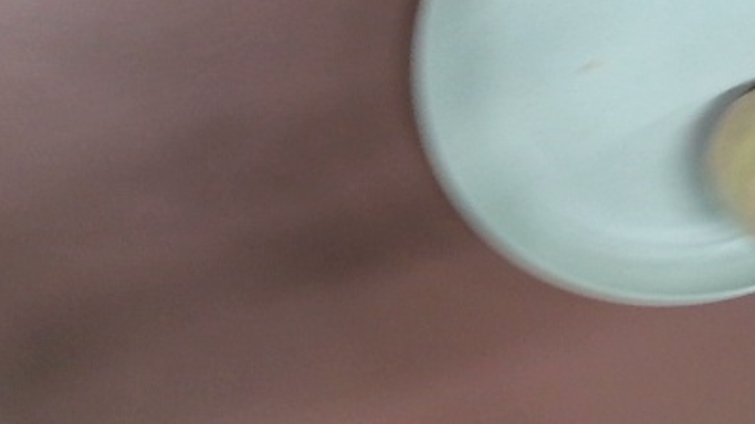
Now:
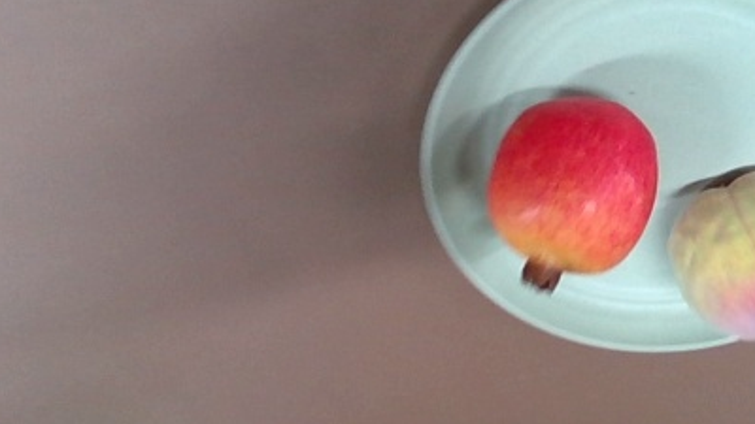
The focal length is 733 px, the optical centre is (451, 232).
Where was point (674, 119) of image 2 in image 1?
[707, 7]
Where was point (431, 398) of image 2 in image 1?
[426, 395]
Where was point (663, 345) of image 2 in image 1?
[702, 295]
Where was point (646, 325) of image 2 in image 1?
[681, 272]
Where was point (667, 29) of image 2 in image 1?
out of view
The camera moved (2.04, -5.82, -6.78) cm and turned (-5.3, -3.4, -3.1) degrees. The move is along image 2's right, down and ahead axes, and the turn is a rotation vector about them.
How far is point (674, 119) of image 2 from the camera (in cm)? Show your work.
Same point in image 1: (707, 7)
Lens distortion: small
With the camera's turn undone = (707, 7) rotated by (5.3, 3.4, 3.1) degrees = (781, -60)
Disparity in y = -60 - 119 = -179 px
Pixels from centre = -60 - 232 = -292 px
Depth = (focal length · move down - pixels from centre · move ahead) / disparity = (733 · (-5.82) - (-292) · (-6.78)) / (-179) = (-4266.06 - 1979.76) / (-179) = -6245.82 / (-179) = 34.9 cm
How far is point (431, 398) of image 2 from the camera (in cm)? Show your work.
Same point in image 1: (426, 395)
Lens distortion: small
With the camera's turn undone = (426, 395) rotated by (5.3, 3.4, 3.1) degrees = (463, 325)
Disparity in y = 325 - 398 = -73 px
Pixels from centre = 325 - 232 = 93 px
Depth = (focal length · move down - pixels from centre · move ahead) / disparity = (733 · (-5.82) - 93 · (-6.78)) / (-73) = (-4266.06 - (-630.54)) / (-73) = -3635.52 / (-73) = 49.8 cm
